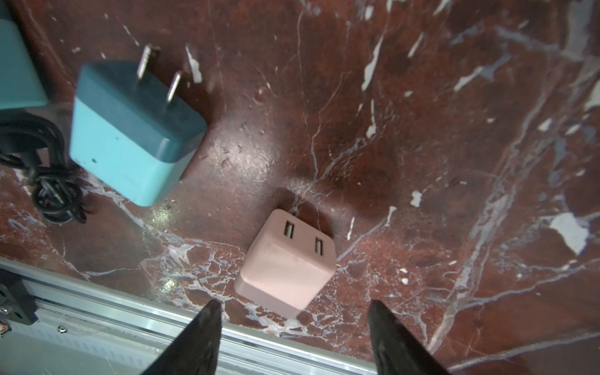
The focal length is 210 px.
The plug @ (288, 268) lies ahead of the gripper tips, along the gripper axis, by 14 mm.
